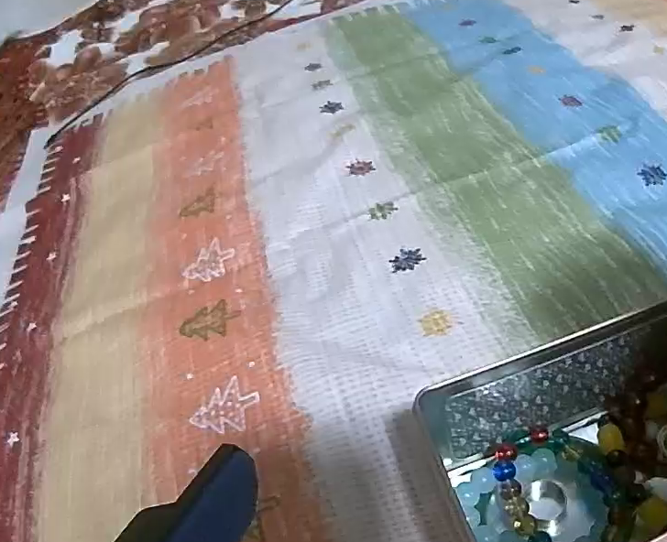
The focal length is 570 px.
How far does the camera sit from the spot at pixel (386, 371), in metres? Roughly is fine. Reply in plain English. The estimated depth of the spot at pixel (386, 371) from the camera is 0.30 m.
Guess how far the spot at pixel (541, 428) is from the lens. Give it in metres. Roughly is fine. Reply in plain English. From where the picture was taken, the spot at pixel (541, 428) is about 0.24 m away.
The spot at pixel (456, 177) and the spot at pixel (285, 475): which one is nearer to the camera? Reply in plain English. Weighing the spot at pixel (456, 177) against the spot at pixel (285, 475) for camera distance, the nearer is the spot at pixel (285, 475).
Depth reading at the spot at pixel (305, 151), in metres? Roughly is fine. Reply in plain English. The distance from the camera to the spot at pixel (305, 151) is 0.48 m.
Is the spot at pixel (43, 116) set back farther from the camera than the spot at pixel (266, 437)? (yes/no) Yes
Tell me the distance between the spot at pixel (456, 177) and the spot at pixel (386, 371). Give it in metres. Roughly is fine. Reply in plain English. The segment joining the spot at pixel (456, 177) and the spot at pixel (386, 371) has a length of 0.18 m.
